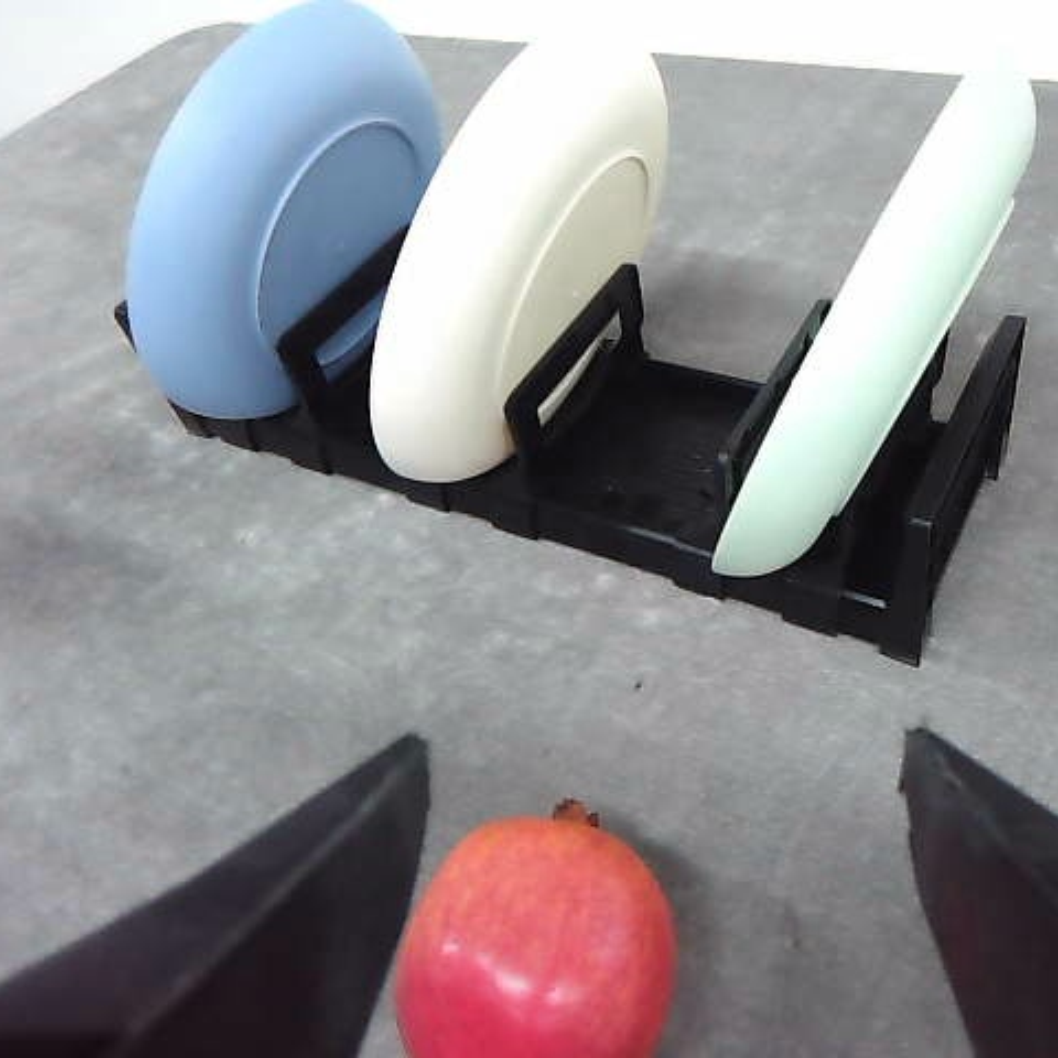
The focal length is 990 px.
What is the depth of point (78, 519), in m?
0.495
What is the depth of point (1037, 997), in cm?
8.9
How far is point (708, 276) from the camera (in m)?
0.566
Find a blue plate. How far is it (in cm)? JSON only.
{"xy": [298, 153], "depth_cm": 40.3}
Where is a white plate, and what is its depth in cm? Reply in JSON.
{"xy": [538, 203], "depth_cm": 34.7}
